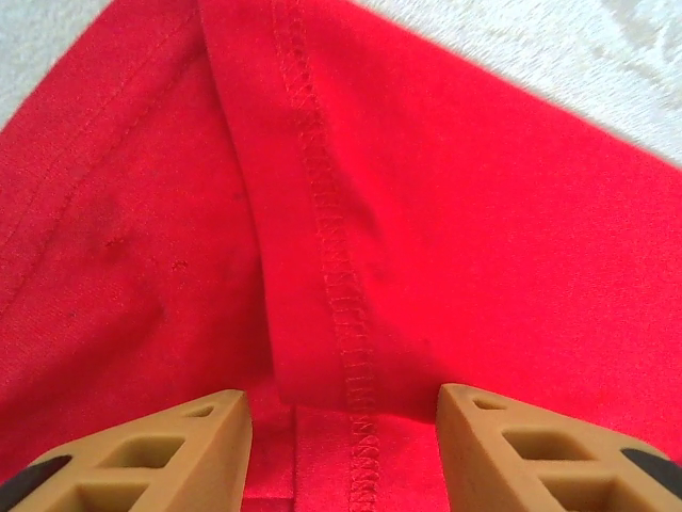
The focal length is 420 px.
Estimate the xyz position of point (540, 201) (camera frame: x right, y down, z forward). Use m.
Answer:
(0.054, -0.014, 0.110)

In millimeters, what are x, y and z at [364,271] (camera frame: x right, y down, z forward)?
(7, 4, 99)

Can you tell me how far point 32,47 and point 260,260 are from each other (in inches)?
2.51

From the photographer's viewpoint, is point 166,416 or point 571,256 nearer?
point 166,416

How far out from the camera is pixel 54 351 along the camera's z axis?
0.289 ft

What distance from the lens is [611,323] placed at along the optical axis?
117 mm

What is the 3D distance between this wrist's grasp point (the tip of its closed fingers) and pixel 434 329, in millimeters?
30

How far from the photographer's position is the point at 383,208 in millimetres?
100

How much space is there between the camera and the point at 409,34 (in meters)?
0.10

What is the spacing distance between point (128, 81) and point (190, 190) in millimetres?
26

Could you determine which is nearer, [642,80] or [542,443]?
[542,443]

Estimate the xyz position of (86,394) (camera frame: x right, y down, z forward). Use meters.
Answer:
(-0.056, 0.032, 0.092)

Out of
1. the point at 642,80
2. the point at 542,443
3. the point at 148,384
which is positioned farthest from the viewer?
the point at 642,80

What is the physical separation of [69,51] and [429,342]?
103 mm

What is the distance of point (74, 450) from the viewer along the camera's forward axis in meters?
0.07

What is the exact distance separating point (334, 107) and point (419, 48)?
0.03 metres

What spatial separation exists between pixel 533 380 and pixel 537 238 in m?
0.04

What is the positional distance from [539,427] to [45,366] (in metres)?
0.10

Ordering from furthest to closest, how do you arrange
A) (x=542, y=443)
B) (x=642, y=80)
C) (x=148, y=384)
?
1. (x=642, y=80)
2. (x=148, y=384)
3. (x=542, y=443)

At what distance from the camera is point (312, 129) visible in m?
0.09

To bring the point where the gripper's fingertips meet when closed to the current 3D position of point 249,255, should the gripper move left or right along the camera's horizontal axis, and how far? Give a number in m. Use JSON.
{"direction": "left", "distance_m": 0.021}

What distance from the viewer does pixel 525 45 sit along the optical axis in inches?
4.21

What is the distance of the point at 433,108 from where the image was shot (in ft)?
0.33

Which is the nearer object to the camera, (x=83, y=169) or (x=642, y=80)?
(x=83, y=169)

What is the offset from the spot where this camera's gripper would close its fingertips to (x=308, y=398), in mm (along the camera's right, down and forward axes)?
(-8, 1, 6)

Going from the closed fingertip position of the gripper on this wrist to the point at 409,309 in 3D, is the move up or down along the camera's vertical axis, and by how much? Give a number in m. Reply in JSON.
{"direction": "up", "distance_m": 0.020}

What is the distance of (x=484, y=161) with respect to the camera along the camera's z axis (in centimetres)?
10.5
